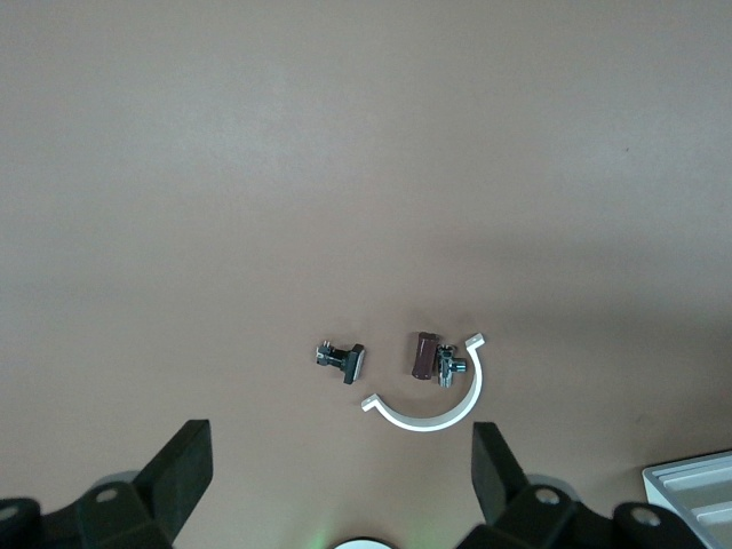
distance between the table seen at (x=343, y=149) and the spot at pixel (x=349, y=492): 51.5 centimeters.
camera-to-table seen at (x=343, y=149) distance: 58.2 centimeters.
farther of the spot at pixel (x=288, y=444) and the spot at pixel (x=289, y=119): The spot at pixel (x=288, y=444).
